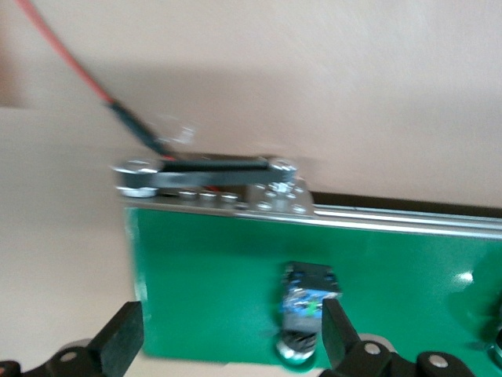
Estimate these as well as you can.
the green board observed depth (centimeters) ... 24
